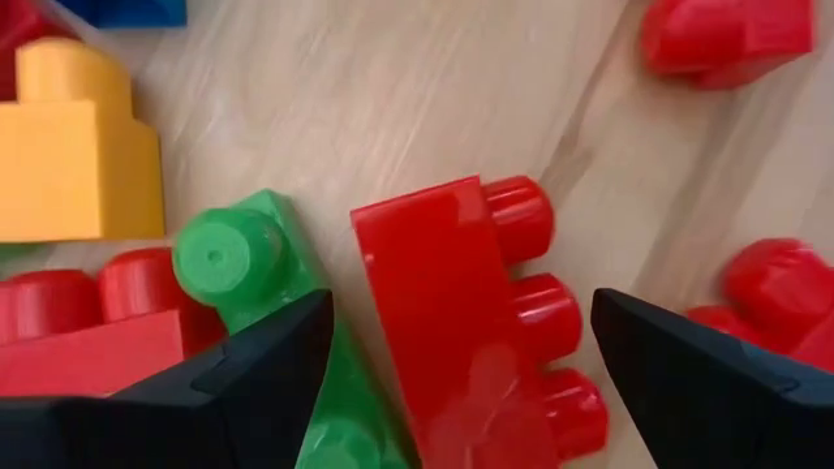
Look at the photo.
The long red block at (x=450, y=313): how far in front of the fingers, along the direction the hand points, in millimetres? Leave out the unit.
6
